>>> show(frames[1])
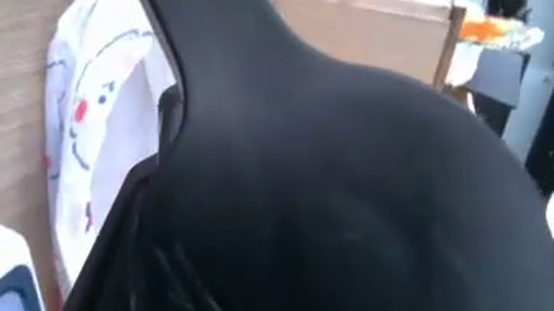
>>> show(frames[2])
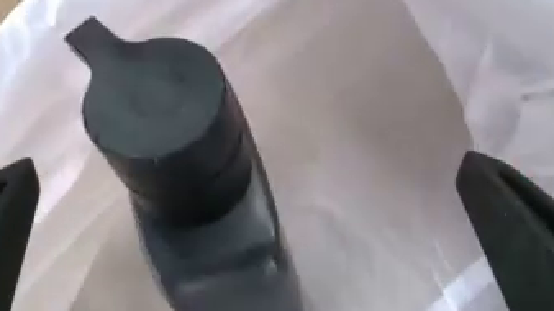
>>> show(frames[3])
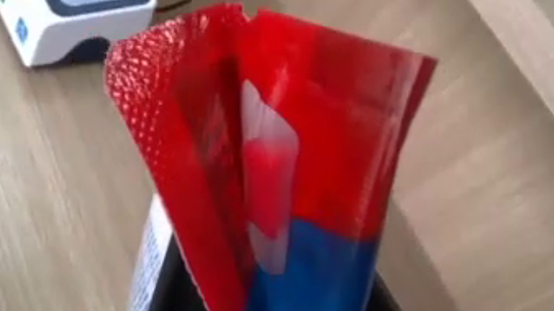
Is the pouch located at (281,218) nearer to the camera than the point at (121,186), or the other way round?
The pouch located at (281,218)
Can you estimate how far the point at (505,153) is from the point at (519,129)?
2.2 cm
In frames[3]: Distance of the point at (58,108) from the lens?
43.2 cm
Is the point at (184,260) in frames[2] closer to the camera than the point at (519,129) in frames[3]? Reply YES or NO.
YES
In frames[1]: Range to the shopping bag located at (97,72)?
33.0 cm
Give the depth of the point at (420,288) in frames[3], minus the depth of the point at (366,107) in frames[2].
29.8 cm
